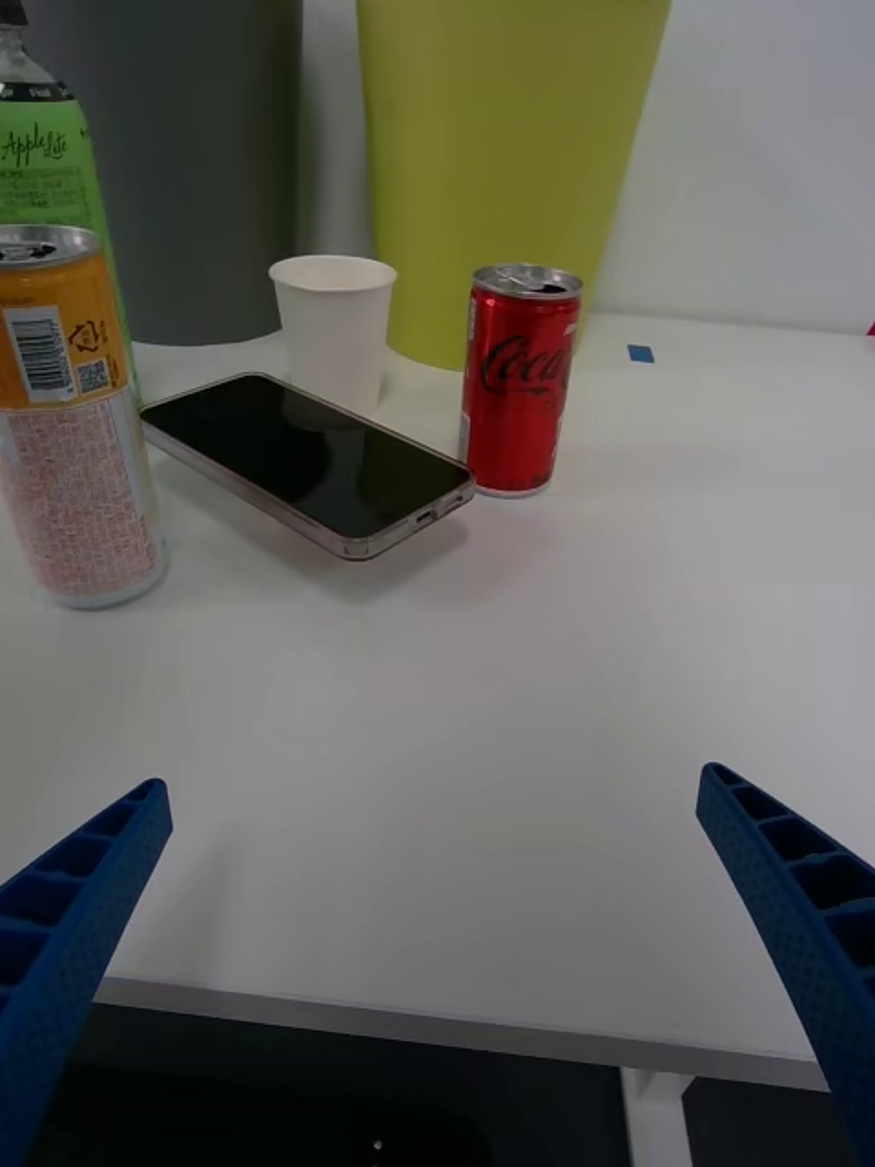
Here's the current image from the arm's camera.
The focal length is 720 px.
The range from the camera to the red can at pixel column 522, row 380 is 33.5 cm.
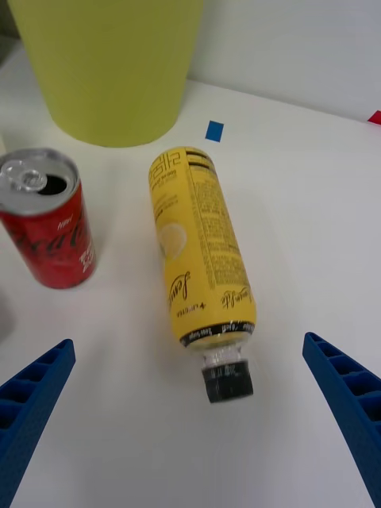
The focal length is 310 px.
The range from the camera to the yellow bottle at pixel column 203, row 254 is 22.0 cm.
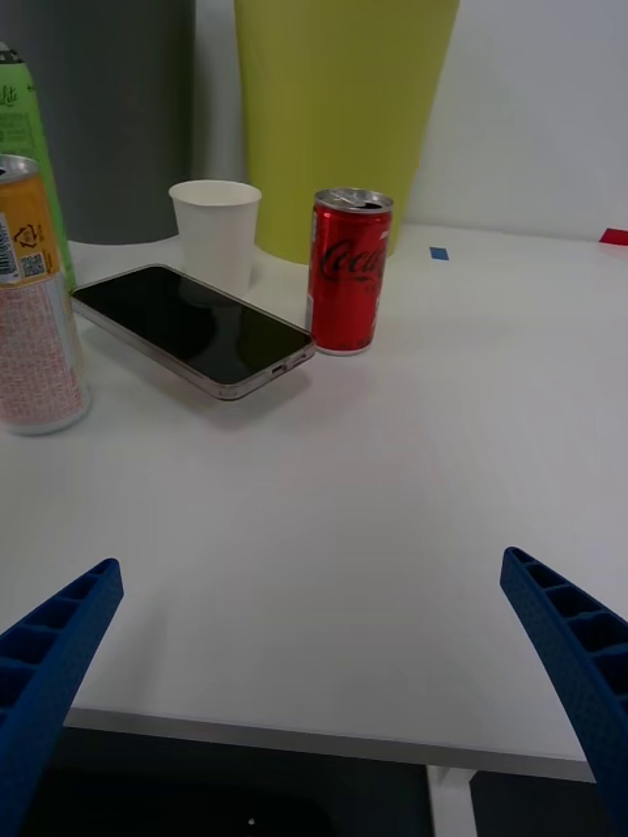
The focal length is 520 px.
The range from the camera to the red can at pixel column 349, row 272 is 33.5 cm.
